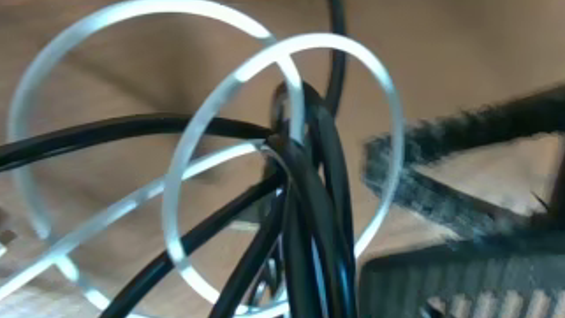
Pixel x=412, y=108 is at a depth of 35.3 cm.
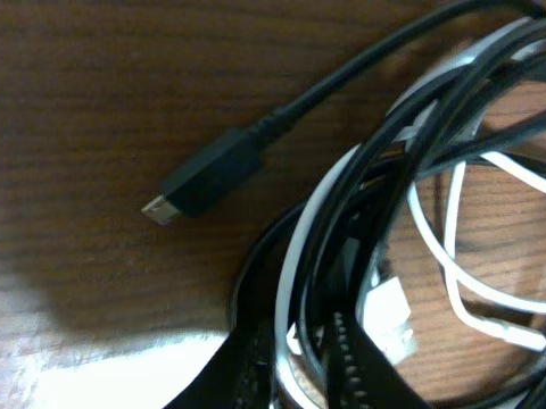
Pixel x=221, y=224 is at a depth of 9.1 cm.
